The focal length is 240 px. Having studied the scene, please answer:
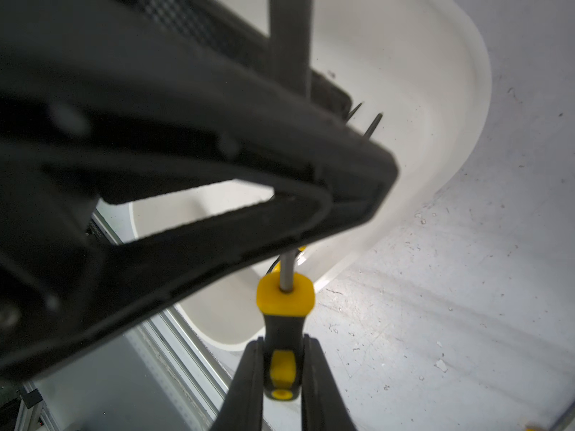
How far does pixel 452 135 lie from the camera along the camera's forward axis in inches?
6.34

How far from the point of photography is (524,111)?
0.478 feet

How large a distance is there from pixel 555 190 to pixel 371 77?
0.131m

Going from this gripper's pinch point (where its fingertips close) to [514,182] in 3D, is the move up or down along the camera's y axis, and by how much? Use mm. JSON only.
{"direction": "up", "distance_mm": 70}

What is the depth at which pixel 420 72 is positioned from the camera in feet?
0.536

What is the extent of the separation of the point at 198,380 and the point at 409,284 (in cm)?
28.0

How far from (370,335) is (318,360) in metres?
0.144

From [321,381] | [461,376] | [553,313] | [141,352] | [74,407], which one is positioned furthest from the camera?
[74,407]

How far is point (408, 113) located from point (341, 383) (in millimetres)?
218

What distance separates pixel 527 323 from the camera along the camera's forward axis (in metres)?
0.158

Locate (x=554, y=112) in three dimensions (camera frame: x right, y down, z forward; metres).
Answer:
(0.154, -0.055, 0.140)

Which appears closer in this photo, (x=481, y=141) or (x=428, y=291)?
(x=481, y=141)

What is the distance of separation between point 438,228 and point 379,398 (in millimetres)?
144

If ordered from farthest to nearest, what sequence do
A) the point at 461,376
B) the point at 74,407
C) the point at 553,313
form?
the point at 74,407, the point at 461,376, the point at 553,313

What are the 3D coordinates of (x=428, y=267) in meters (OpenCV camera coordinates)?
(0.103, 0.035, 0.178)

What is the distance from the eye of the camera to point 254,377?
7.3 centimetres

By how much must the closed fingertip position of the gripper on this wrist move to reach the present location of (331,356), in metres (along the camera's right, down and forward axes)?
(0.041, 0.069, 0.126)

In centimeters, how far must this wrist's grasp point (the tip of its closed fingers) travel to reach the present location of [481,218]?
15.3

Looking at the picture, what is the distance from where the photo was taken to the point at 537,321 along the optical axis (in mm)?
156

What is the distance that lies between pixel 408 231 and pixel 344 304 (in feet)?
0.257

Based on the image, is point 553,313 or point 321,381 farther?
point 553,313

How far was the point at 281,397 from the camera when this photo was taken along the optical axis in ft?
0.310

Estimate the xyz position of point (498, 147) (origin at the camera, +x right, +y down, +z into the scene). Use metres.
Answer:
(0.132, -0.040, 0.153)

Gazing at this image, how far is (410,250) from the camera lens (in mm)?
182

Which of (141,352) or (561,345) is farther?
(141,352)

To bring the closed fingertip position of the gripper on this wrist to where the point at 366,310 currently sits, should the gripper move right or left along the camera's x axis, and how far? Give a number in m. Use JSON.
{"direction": "right", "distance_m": 0.066}

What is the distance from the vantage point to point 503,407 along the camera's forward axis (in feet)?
0.556
